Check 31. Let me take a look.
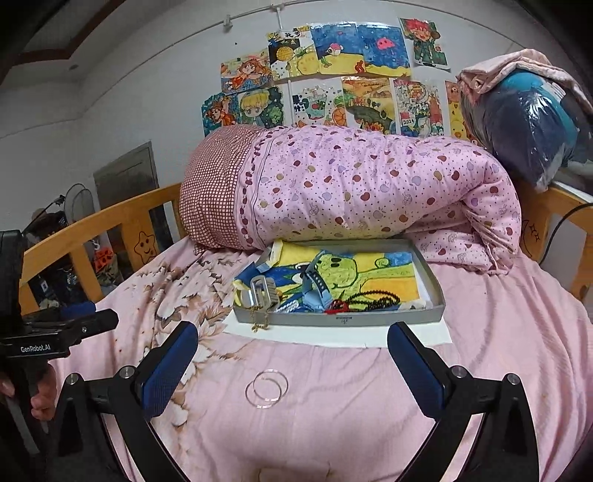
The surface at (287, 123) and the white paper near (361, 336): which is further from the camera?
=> the surface at (287, 123)
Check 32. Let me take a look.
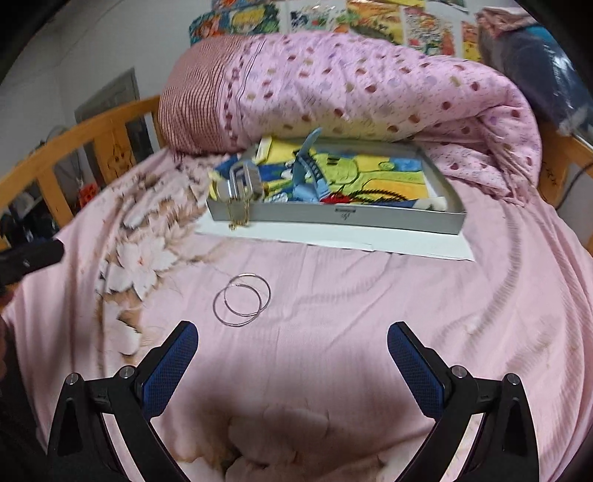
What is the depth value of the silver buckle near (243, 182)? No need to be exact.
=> 0.29 m
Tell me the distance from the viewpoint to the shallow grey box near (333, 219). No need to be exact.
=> 0.27 m
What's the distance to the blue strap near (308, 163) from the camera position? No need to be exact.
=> 0.27 m
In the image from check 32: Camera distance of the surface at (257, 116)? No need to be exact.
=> 0.37 m
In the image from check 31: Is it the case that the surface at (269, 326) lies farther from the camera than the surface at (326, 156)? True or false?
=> false
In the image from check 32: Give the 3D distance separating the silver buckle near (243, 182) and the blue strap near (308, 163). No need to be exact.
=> 0.09 m
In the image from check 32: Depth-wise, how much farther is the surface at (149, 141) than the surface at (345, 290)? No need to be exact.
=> 0.97 m
